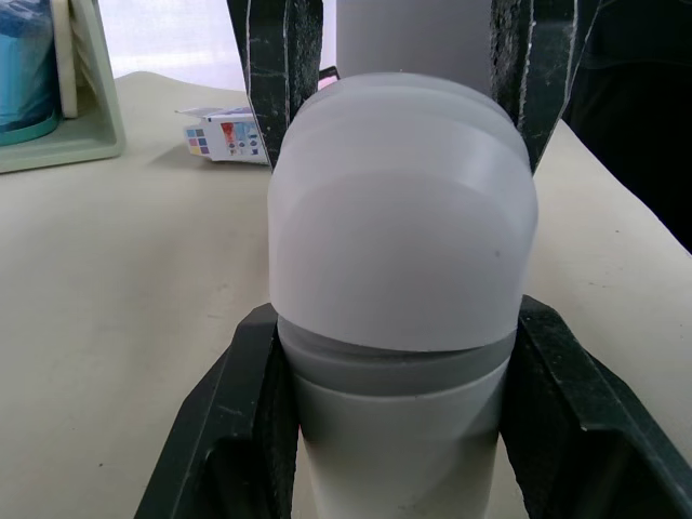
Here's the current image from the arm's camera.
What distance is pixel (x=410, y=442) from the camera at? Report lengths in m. 0.066m
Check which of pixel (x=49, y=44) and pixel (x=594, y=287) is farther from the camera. Pixel (x=49, y=44)
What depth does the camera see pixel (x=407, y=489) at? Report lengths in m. 0.071m
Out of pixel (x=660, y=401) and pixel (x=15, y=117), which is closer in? Pixel (x=660, y=401)
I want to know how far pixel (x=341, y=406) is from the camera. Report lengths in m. 0.066m
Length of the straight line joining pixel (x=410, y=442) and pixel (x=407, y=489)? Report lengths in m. 0.011m
